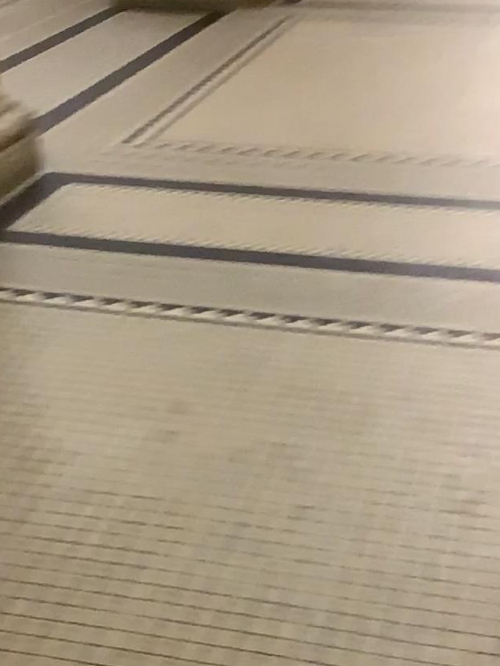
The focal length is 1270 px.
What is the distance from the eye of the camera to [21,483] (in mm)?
2359

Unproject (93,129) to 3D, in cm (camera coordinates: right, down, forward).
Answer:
(-56, -72, 456)

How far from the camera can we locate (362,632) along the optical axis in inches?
75.5

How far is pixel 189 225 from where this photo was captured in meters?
3.69

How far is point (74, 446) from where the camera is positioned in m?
2.49

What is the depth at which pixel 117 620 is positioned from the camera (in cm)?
196

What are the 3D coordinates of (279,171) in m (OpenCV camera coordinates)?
(0.09, -0.52, 4.13)

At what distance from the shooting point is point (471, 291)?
3193mm

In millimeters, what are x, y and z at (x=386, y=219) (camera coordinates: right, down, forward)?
(396, -328, 3705)

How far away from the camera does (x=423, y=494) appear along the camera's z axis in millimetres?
2286

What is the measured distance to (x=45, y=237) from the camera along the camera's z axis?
3.61 metres

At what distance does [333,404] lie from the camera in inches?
103
